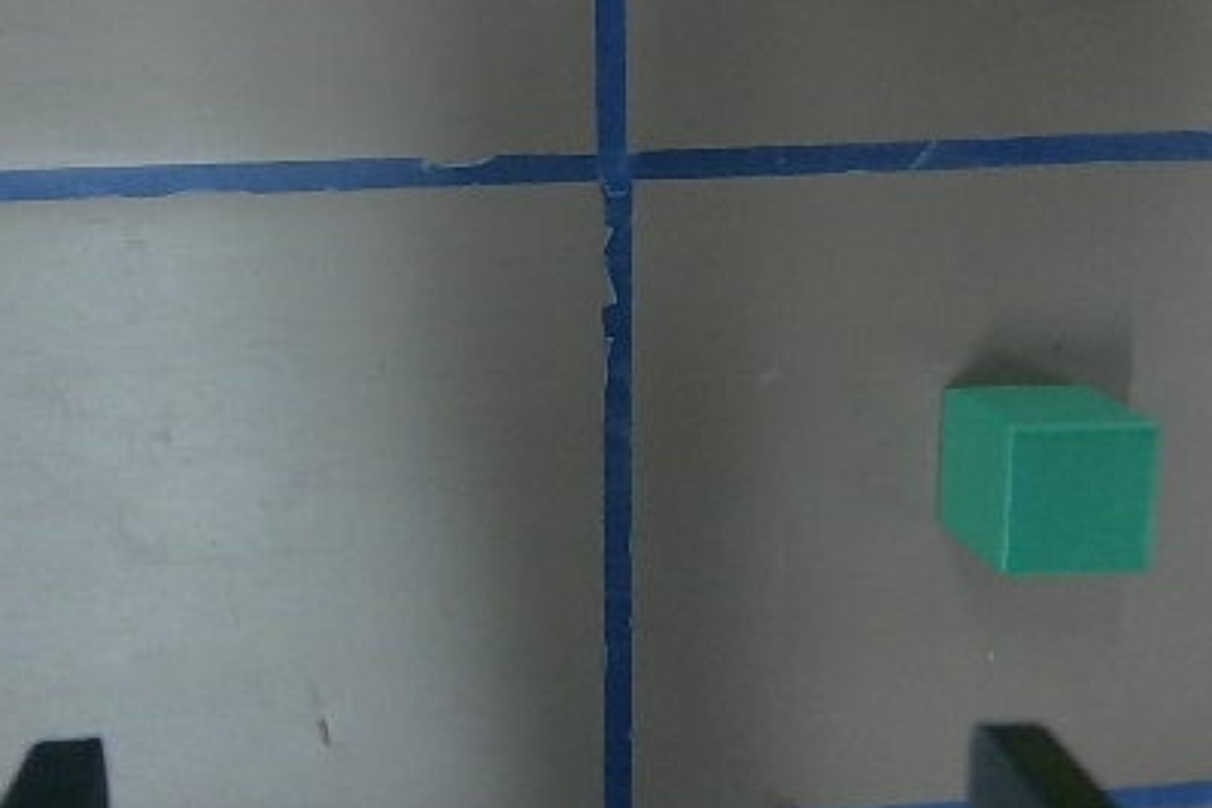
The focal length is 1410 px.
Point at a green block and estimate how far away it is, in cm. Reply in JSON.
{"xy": [1049, 466], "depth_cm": 43.8}
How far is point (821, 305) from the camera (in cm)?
47.7
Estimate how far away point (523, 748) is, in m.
0.498
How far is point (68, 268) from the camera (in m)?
0.463
